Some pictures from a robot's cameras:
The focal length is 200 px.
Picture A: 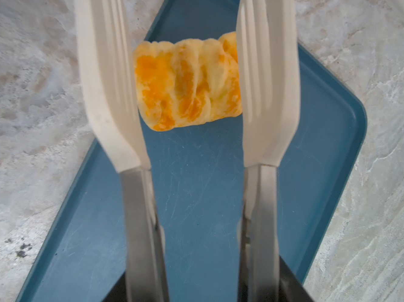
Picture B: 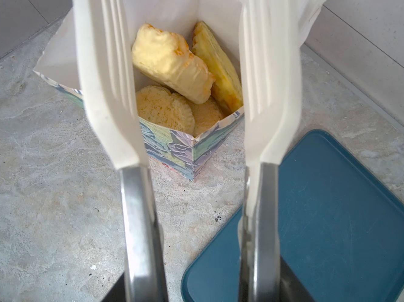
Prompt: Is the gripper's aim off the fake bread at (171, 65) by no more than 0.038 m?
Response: no

